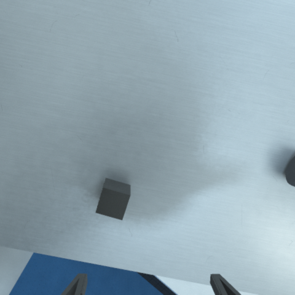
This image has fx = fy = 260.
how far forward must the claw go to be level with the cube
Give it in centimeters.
6.8
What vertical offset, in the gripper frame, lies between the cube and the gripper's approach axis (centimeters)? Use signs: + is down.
-1.8
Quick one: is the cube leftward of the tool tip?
Yes.
